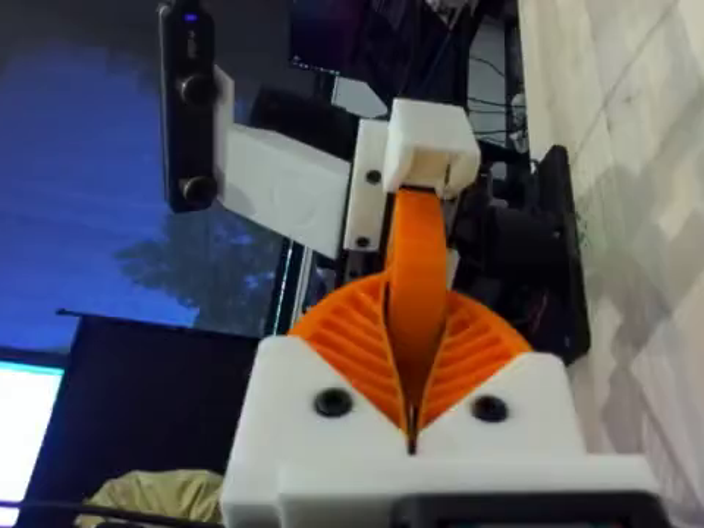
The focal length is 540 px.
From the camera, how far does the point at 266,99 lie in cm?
34.6

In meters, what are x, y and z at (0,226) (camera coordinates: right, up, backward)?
(-1.401, 0.151, -2.260)

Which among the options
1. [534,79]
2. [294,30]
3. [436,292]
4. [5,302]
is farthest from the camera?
[5,302]

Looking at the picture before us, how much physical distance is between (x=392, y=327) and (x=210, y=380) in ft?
5.722

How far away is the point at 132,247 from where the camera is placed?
91.47 inches

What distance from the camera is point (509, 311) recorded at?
1.664 feet

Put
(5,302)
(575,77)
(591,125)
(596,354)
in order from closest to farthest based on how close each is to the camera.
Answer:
(596,354), (591,125), (575,77), (5,302)

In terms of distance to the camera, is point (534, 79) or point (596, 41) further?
point (534, 79)

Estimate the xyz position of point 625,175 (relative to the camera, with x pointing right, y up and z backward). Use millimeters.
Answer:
(198, 64, -373)

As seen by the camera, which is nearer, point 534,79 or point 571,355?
point 571,355

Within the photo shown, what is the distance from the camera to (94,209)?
2.350 metres

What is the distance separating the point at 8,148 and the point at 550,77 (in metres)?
2.488

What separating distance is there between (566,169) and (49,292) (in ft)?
7.310

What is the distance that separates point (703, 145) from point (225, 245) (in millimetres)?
2222

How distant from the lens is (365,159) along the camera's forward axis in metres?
0.266

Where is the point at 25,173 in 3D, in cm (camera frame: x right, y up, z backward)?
(-136.0, 37.9, -235.0)

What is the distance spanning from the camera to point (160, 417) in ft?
5.714

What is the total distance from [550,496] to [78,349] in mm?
1917

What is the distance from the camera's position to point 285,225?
1.079 feet

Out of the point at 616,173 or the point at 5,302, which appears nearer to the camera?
the point at 616,173

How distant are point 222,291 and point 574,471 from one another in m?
2.288

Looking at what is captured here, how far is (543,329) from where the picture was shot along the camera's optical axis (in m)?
0.441

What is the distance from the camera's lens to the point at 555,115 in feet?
1.676
